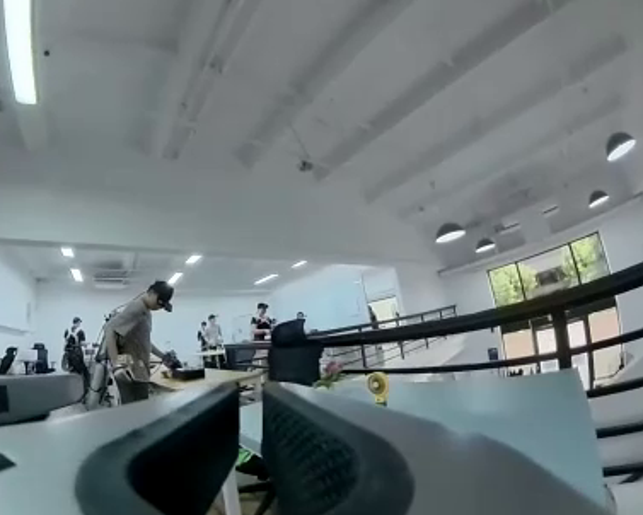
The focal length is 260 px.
Q1. For this image, determine the depth of the point at (355, 225). (Unit: meters)
A1. Roughly 4.94 meters from the viewpoint.

Q2. Tell me which of the point at (282, 295) and the point at (290, 212) is more distant from the lens.
A2. The more distant is the point at (282, 295).

Q3. Which one is closer to the lens, the point at (331, 372) or the point at (219, 292), in this image?
A3. That's the point at (331, 372).

Q4. need distance the point at (331, 372) to the point at (123, 127)
(Unit: meters)
A4. 3.11 meters or so.

Q5. Give me the depth of the point at (248, 94). (Unit: meters)
A5. Around 2.45 meters.

Q6. Estimate how far the point at (282, 295) lies from the point at (248, 94) in the physical scene. (Unit: meters)
A6. Around 4.15 meters.

